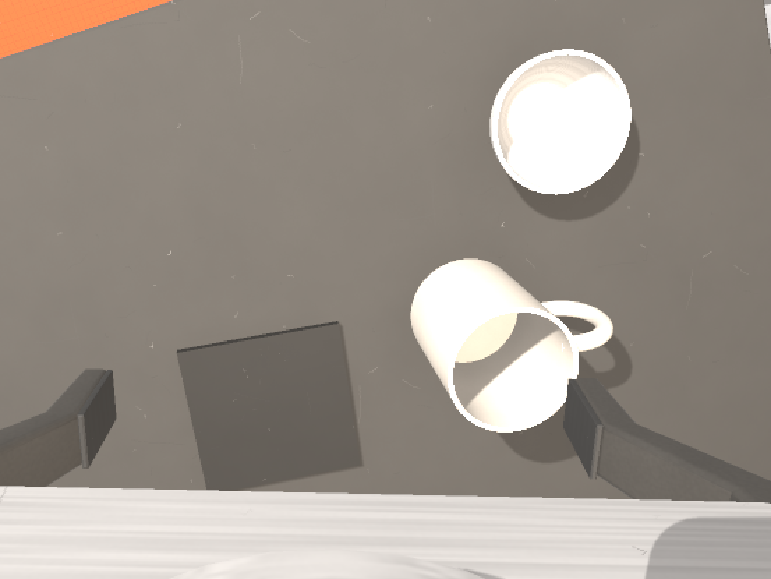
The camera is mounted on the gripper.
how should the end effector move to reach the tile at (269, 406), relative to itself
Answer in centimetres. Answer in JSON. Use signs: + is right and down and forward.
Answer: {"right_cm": -4.8, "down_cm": 17.3, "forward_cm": 30.2}
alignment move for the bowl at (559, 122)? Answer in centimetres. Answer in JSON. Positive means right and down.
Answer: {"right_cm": 13.8, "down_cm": -1.5}
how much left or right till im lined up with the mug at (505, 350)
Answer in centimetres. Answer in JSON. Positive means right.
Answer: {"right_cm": 11.1}
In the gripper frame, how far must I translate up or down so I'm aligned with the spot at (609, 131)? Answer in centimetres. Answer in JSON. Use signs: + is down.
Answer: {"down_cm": -1.1}
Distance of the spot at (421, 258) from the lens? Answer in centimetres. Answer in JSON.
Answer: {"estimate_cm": 50.0}
